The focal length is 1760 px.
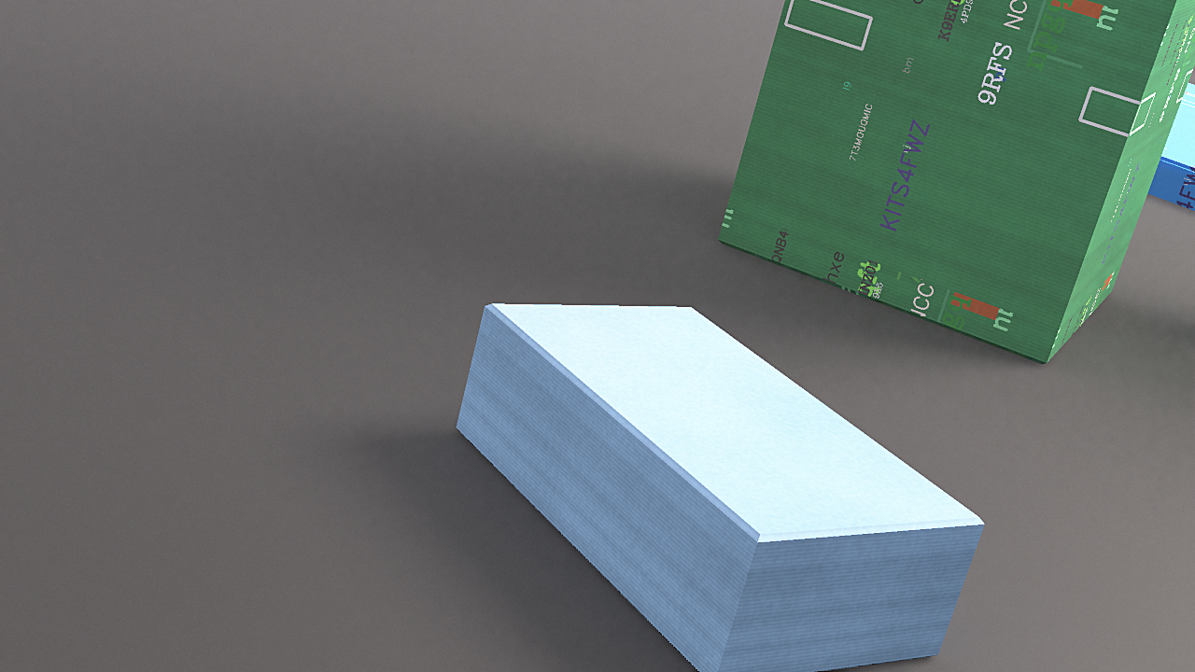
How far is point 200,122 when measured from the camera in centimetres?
33.9

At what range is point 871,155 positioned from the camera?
0.330 m

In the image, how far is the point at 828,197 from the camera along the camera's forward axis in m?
0.336

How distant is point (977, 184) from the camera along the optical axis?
1.059ft

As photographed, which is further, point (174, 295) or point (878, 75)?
point (878, 75)

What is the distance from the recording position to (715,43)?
55.4cm

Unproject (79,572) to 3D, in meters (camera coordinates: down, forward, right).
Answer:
(0.024, 0.181, -0.053)

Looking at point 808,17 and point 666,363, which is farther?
point 808,17

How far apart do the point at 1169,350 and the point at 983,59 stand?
0.079m

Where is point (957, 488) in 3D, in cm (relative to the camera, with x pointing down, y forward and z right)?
(2.2, 25.9, 5.3)

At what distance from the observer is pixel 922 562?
199 millimetres

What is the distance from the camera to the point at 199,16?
0.420 m

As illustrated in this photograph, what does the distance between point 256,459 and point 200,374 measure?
24 millimetres

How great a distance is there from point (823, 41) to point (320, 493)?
159 millimetres

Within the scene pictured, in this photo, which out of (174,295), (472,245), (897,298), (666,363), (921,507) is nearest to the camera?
(921,507)

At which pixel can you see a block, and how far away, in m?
(715, 489), 0.191 m

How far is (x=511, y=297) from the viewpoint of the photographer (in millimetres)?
290
